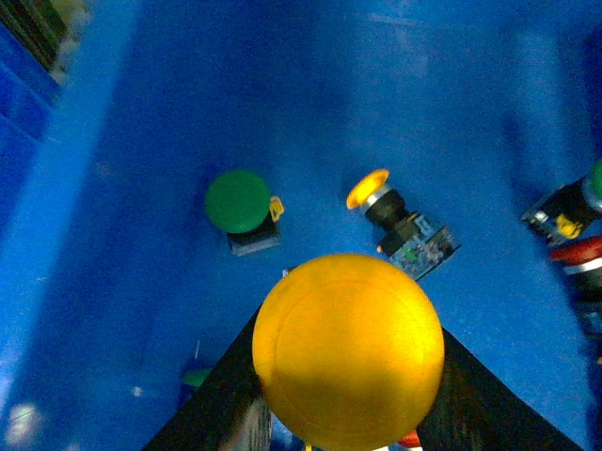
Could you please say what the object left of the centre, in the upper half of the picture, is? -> It looks like a push button with a round green top and a black base.
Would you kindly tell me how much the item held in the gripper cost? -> I'm sorry, but the photo can't tell me its price.
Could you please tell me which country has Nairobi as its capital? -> Kenya
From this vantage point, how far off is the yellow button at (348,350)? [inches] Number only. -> 2.8
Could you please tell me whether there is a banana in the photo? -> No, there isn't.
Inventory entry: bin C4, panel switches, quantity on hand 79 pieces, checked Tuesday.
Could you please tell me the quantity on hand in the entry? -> 79 pieces
